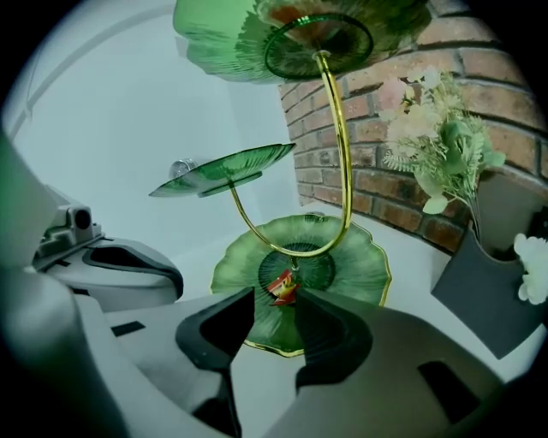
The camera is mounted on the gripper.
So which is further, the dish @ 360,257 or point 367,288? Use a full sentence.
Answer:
Between the dish @ 360,257 and point 367,288, the one lying at greater depth is the dish @ 360,257.
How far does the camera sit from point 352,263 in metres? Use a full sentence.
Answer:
Along the camera's viewing axis, point 352,263 is 0.165 m out.
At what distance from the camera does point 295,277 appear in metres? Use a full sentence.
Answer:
The camera sees point 295,277 at a depth of 0.185 m.
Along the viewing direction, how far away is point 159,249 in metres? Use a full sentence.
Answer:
Looking through the camera, point 159,249 is about 0.529 m away.
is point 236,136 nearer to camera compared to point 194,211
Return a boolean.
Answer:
True
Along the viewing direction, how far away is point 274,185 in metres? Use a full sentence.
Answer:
The depth of point 274,185 is 0.541 m.
